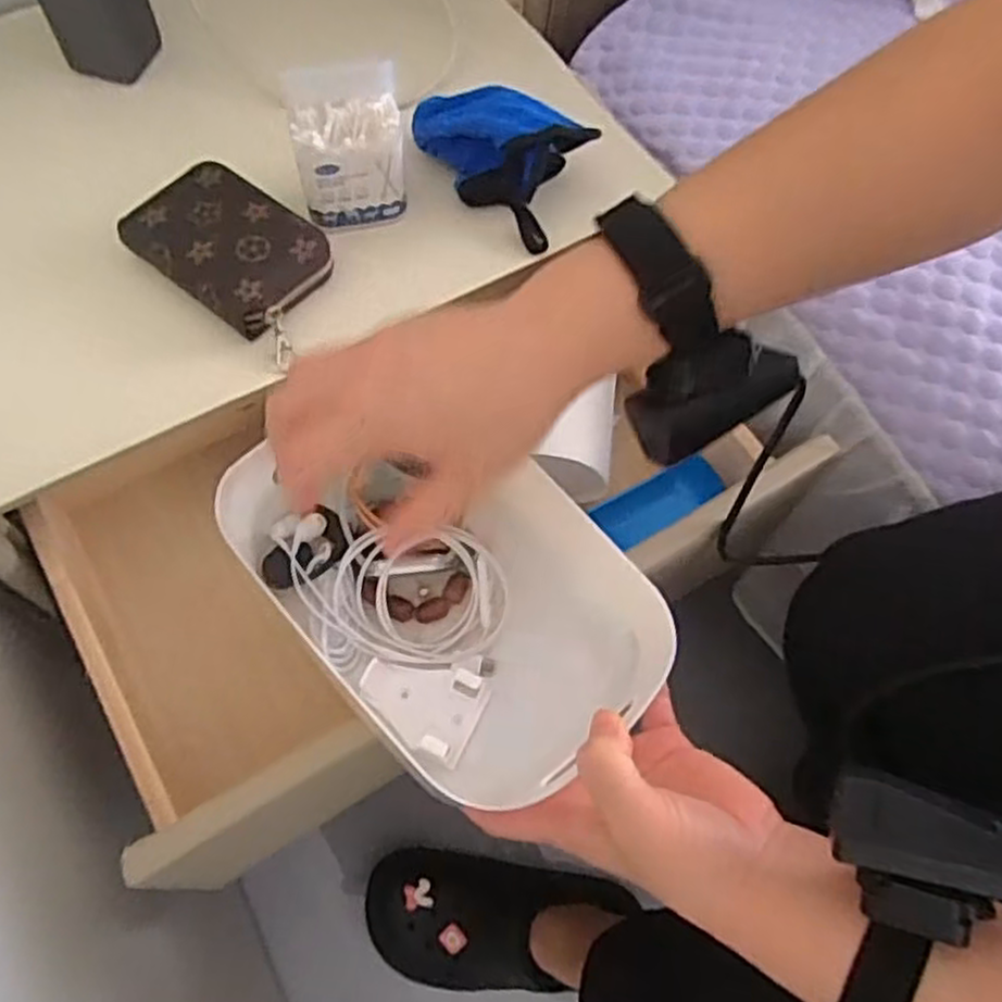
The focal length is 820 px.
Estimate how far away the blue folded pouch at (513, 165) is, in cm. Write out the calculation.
Edges: (415, 108), (555, 176)
Physical span ≈ 10.0 cm
Apparent span = √((555 - 415)² + (176 - 108)²) = 156 px
Depth = focal length × physical span / apparent span = 820 × 10.0 / 156 = 52.6 cm
